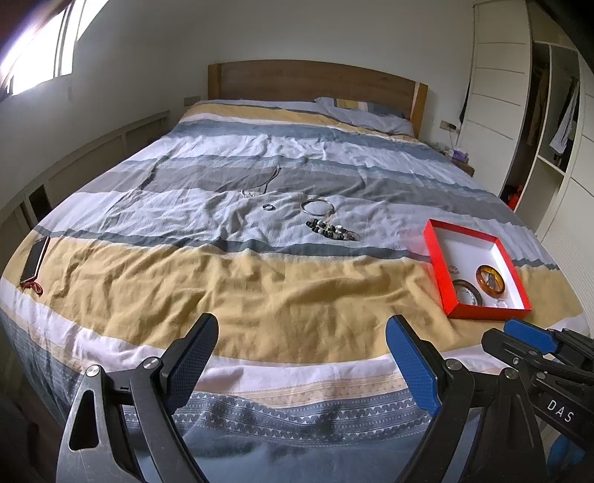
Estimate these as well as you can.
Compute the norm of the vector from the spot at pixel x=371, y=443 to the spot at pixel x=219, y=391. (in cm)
roughly 15.3cm
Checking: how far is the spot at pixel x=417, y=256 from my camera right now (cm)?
roughly 37.1cm
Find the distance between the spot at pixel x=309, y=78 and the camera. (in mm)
roughly 1428mm
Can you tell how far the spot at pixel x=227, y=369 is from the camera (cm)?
roughly 20.1cm
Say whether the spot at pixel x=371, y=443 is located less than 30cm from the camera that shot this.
yes
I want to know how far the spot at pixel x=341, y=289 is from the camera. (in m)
roughly 0.291m
